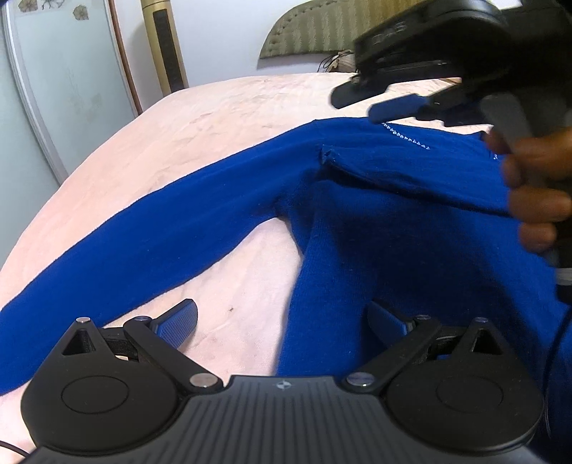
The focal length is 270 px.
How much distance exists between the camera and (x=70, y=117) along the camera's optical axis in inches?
27.07

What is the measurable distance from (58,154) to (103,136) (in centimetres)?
33.9

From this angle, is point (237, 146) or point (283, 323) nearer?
point (283, 323)

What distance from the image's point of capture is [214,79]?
47.78 inches

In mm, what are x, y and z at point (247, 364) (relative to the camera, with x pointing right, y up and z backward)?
(-16, -67, -128)

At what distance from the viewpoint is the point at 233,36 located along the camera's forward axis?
1.060 metres

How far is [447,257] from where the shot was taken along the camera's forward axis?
0.499 ft

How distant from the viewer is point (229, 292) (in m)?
0.162

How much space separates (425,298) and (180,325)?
5.17 inches

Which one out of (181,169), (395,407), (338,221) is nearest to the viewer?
(395,407)

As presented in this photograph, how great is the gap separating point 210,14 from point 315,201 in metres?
1.364

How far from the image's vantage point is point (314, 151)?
26.2cm

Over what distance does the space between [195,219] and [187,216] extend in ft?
0.037

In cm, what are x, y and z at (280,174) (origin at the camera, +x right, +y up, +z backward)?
(0.1, 5.5, -24.1)

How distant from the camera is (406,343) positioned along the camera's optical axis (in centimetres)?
7.5

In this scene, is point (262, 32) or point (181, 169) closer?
point (181, 169)

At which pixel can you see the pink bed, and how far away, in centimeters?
(215, 114), 41.3 centimeters

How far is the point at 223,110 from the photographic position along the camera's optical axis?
1.393ft

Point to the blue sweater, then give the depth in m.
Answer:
(375, 221), 0.181 m
